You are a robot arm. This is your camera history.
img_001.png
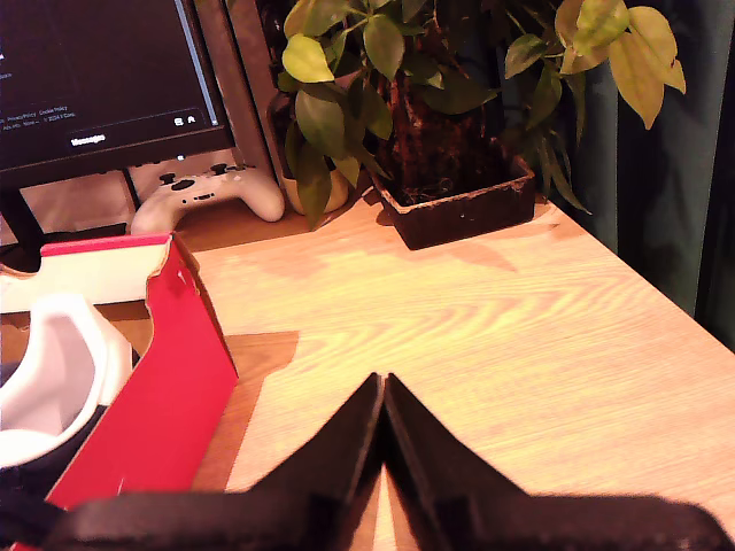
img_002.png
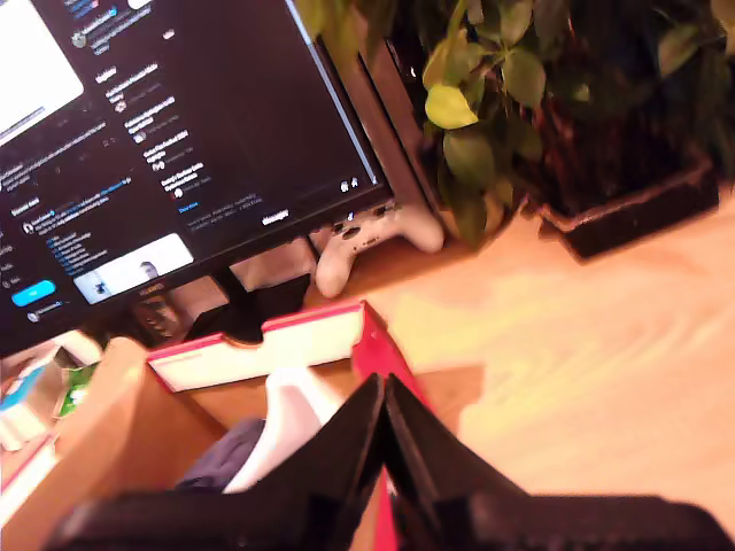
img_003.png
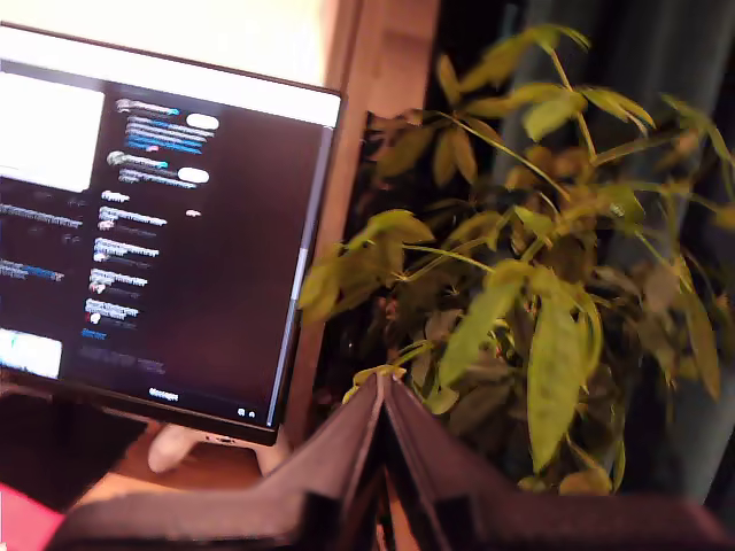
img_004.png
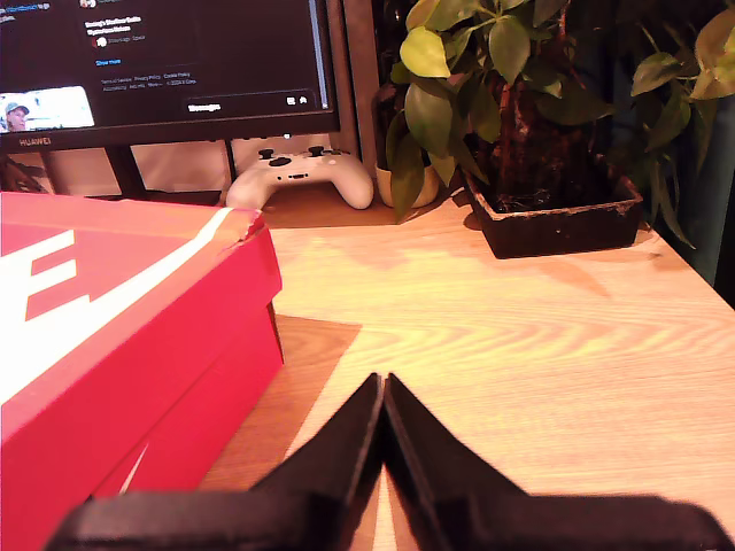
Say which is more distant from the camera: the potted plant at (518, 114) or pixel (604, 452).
potted plant at (518, 114)
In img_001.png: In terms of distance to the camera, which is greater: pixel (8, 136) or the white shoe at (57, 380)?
pixel (8, 136)
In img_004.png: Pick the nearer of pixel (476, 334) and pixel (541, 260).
pixel (476, 334)
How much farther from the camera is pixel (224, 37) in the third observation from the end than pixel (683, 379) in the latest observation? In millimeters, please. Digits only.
118
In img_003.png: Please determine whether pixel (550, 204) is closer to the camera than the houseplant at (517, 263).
no
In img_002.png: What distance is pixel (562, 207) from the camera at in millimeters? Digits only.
478
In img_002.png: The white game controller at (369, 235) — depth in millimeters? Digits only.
603
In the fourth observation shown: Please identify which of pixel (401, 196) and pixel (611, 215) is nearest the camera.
pixel (611, 215)
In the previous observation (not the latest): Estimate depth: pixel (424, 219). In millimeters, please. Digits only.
584
